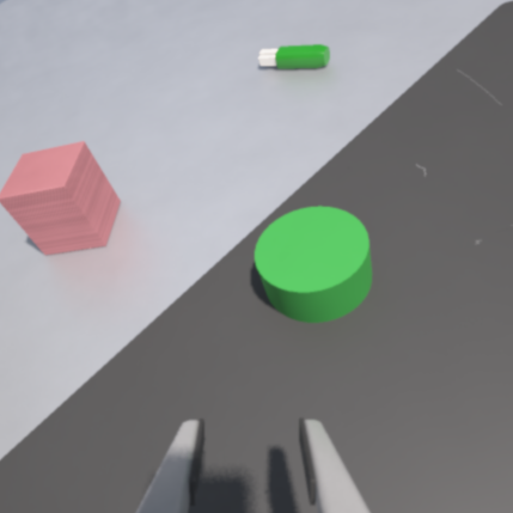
Tool tip moves 9 centimetres along its heading. Still short of the block seen at (61, 199) afterwards?
Yes.
Report the distance the plug seen at (295, 56) lies ahead of the fingertips along the gripper's heading. Use cm.
That'd be 27.7 centimetres.
how far forward must the claw go to be level with the cylinder seen at (315, 263)
Use cm.
Approx. 9.1 centimetres.
In the gripper's own frame, what is the left/right and up/down move toward the plug seen at (295, 56) in cm?
Move the gripper 3.4 centimetres right and 13.2 centimetres up.
Tell me the sideways offset of the cylinder seen at (315, 263) relative to the end effector. Use cm.
Around 2.8 centimetres right.
